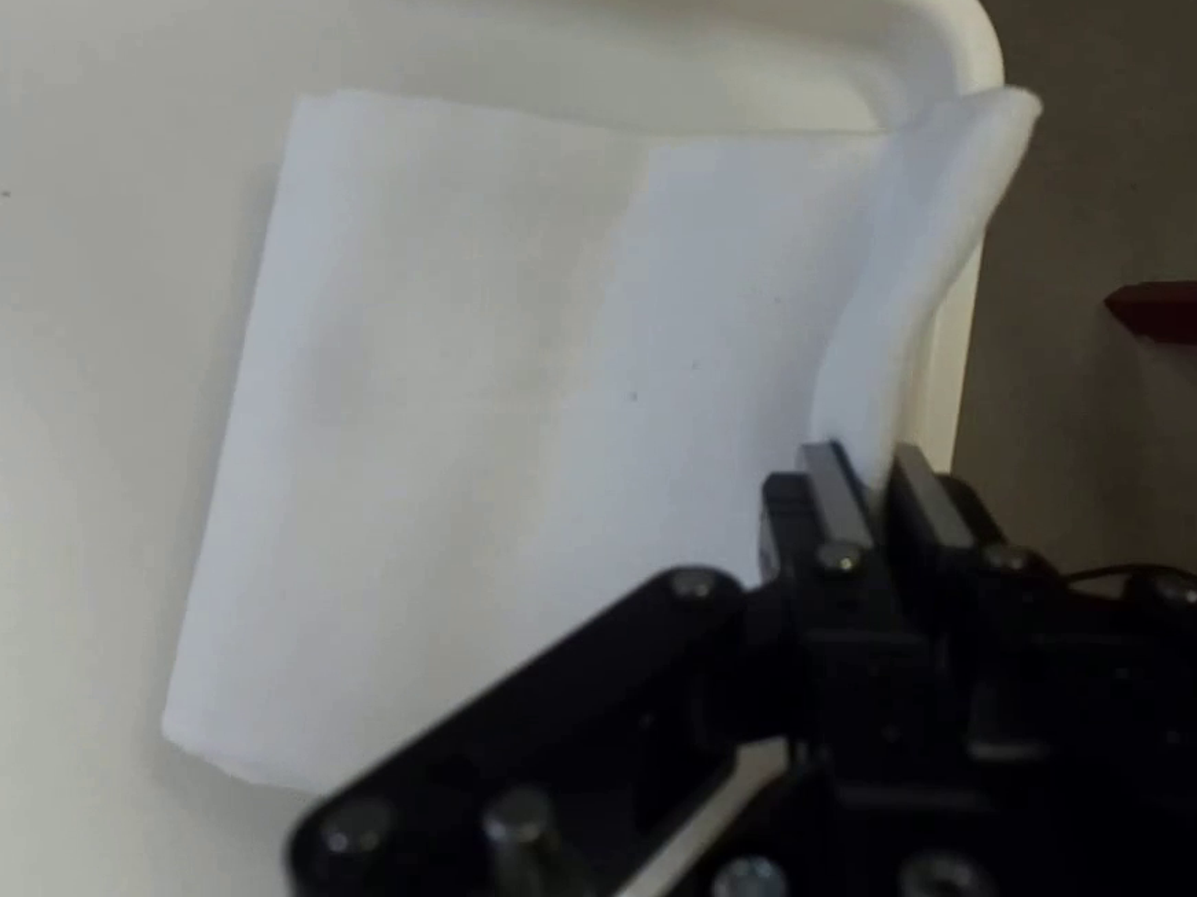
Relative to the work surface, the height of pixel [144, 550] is 0.0cm.
